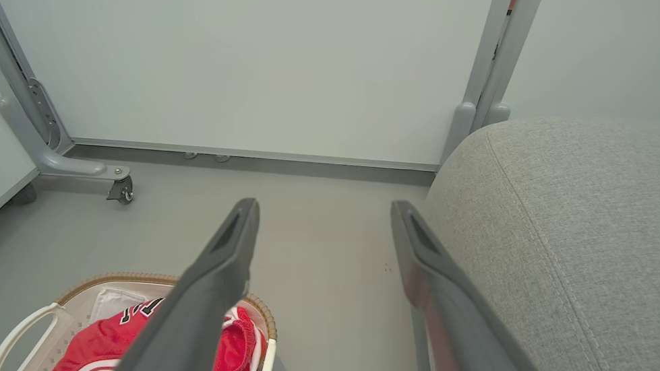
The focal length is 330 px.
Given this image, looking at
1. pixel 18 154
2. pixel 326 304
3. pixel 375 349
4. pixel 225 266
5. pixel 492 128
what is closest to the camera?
pixel 225 266

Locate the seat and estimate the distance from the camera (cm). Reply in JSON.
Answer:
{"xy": [589, 223], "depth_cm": 27.3}

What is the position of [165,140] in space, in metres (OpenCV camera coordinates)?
(-0.404, -0.111, 0.790)

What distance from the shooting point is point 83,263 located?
0.617 m

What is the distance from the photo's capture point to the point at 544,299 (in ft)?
0.821

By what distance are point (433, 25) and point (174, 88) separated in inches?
21.17

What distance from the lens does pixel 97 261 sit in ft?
2.037

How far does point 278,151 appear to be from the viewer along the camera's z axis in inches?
30.93

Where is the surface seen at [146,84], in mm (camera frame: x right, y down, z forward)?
(-401, -222, 696)

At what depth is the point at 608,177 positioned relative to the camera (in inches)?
11.96

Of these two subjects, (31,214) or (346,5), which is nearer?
(346,5)

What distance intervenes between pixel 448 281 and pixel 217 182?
797 millimetres

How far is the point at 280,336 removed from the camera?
532mm

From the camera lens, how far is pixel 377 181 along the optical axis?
83.7 centimetres

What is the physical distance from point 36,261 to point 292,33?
0.675 m

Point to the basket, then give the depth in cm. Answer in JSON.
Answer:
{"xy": [104, 279], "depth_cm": 42.7}

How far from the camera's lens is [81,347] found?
357 mm

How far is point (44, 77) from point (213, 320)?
92.9cm

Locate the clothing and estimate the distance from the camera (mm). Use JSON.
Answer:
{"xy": [83, 358], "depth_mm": 350}

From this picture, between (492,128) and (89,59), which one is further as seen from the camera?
(89,59)
